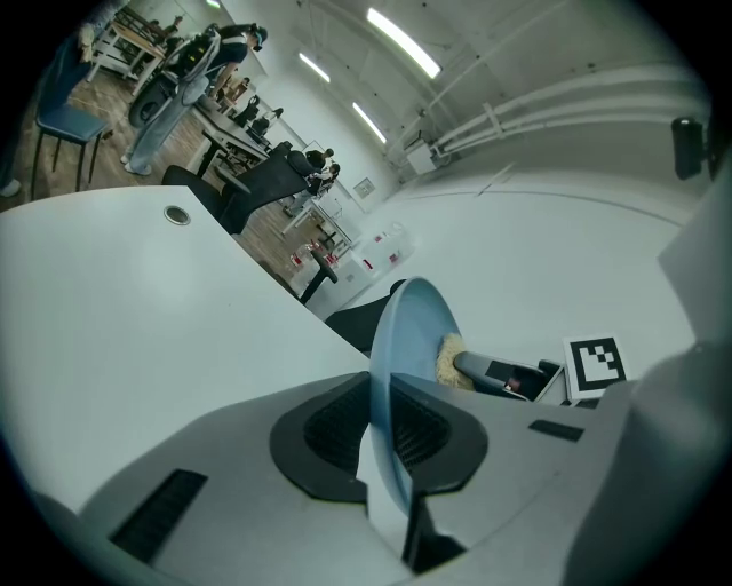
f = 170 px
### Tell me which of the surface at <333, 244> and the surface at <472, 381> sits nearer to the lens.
surface at <472, 381>

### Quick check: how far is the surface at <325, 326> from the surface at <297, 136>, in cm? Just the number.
602.2

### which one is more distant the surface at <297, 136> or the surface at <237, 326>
surface at <297, 136>

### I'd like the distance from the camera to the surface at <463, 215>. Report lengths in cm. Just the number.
127.7

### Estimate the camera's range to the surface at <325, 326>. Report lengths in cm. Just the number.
50.5

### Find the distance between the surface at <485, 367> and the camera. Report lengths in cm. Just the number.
16.2

